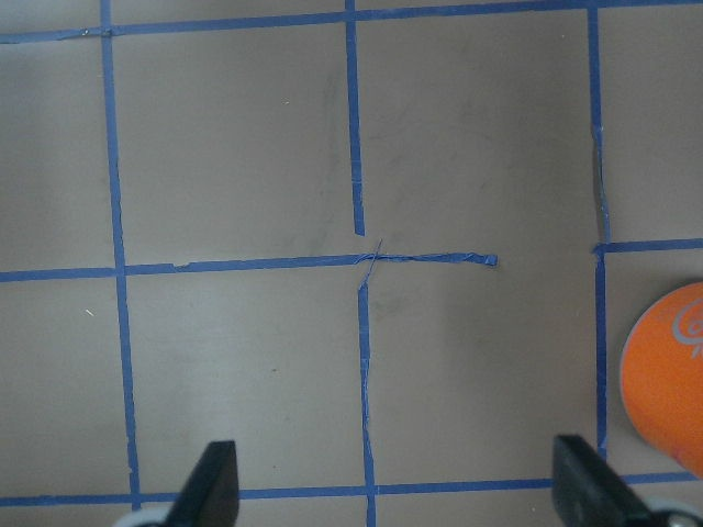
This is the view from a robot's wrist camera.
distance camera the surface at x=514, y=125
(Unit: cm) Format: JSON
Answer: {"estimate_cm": 50.0}
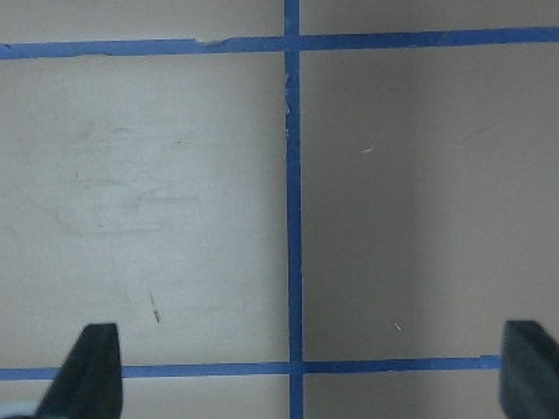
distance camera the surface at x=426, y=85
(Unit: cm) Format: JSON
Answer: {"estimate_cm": 42.6}
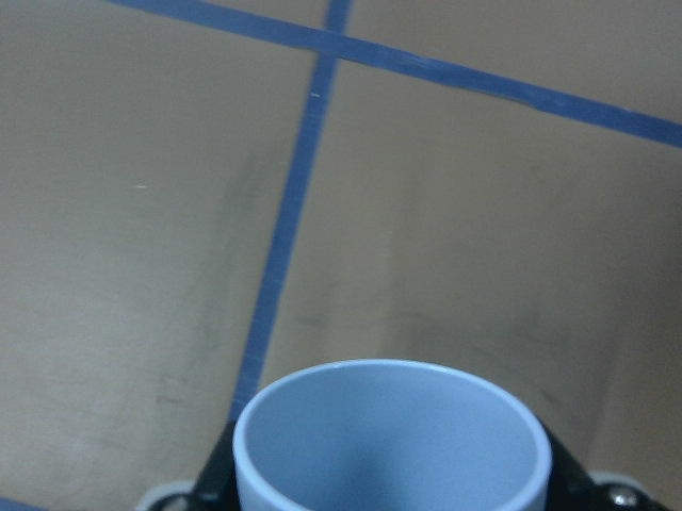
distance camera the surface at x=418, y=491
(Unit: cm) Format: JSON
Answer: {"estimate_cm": 17.3}
